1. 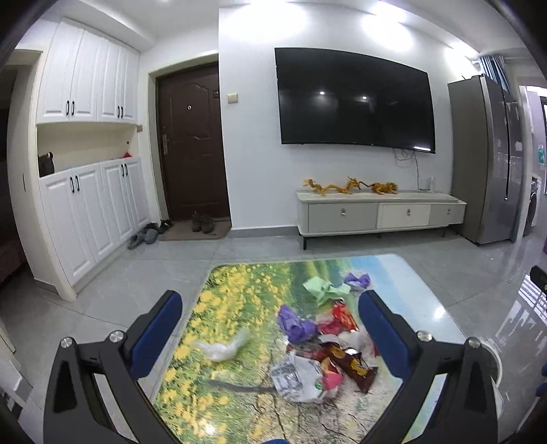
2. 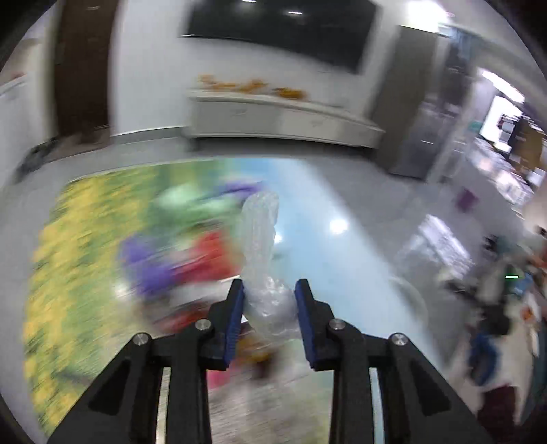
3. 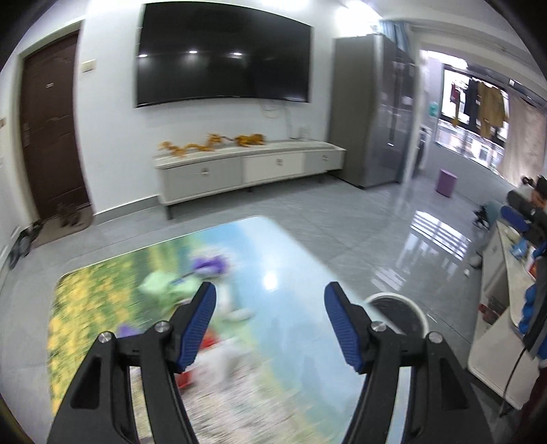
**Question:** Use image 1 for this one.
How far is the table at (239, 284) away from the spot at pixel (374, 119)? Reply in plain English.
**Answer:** My estimate is 1.73 m.

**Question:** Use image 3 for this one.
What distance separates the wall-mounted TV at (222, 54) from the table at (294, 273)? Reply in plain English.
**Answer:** Estimated: 1.63 m.

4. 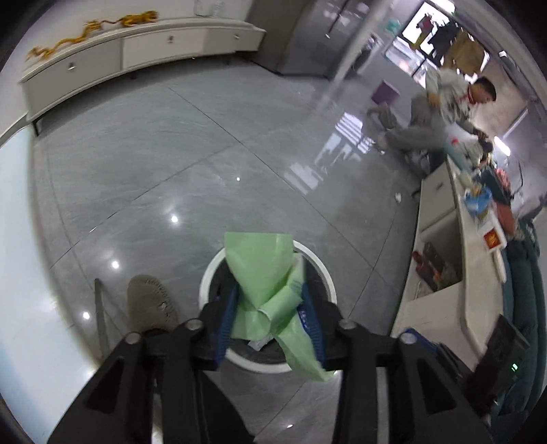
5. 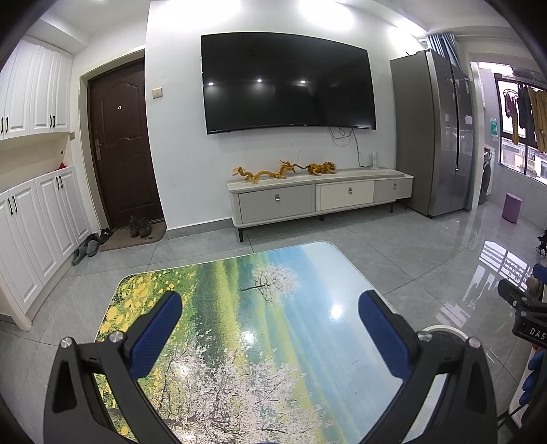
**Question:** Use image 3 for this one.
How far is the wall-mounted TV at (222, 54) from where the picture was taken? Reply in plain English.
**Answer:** That's 1.13 m.

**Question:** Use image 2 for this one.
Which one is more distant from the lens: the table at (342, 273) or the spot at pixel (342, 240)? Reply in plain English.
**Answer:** The spot at pixel (342, 240) is farther.

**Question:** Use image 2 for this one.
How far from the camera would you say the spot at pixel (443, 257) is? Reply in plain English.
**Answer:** Around 1.22 m.

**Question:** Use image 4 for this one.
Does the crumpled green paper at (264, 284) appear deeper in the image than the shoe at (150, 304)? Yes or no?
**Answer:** No

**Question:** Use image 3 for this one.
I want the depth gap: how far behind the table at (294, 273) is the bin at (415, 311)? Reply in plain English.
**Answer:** 0.13 m, approximately.

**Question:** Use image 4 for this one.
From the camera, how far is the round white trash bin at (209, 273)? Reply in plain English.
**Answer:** It's about 0.32 m away.

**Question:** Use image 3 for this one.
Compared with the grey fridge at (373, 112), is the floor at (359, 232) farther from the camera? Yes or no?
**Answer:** No

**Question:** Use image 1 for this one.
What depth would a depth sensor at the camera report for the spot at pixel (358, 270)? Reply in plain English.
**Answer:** Roughly 0.53 m.

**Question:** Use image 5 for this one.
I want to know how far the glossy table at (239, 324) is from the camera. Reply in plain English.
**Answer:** The glossy table at (239, 324) sits about 0.33 m away.

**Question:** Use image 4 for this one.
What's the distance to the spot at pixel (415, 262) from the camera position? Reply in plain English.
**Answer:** It's about 0.74 m away.

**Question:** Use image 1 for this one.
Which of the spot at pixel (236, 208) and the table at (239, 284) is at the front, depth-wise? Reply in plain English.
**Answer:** I'd say the table at (239, 284).

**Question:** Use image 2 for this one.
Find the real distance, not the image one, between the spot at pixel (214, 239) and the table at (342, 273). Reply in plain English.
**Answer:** 0.19 m or so.

